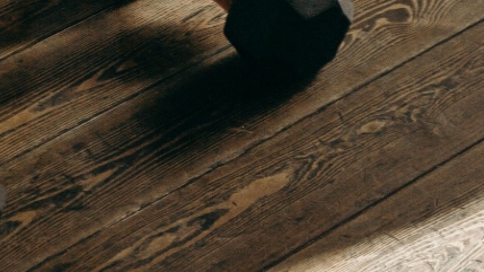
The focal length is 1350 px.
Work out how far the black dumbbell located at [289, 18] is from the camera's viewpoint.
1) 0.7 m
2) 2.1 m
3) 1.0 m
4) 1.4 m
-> 4
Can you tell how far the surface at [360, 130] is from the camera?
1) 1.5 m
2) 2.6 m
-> 1
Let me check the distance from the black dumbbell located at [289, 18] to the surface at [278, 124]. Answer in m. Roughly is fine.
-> 0.1 m.
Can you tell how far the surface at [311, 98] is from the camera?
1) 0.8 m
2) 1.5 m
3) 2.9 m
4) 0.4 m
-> 2
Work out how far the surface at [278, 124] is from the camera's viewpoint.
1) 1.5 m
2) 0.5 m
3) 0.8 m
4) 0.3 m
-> 1
